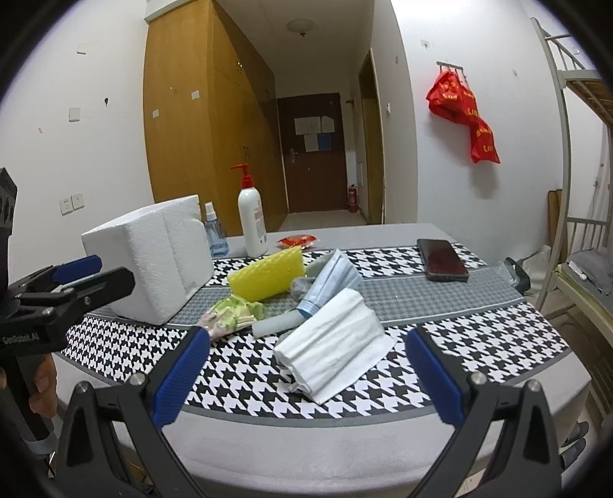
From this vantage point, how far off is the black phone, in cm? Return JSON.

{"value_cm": 35.6}

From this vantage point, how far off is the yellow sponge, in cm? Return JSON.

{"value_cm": 31.5}

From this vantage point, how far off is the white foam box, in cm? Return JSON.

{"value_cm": 29.2}

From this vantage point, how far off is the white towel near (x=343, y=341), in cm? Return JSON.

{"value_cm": 21.6}

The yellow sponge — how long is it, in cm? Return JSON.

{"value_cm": 10.8}

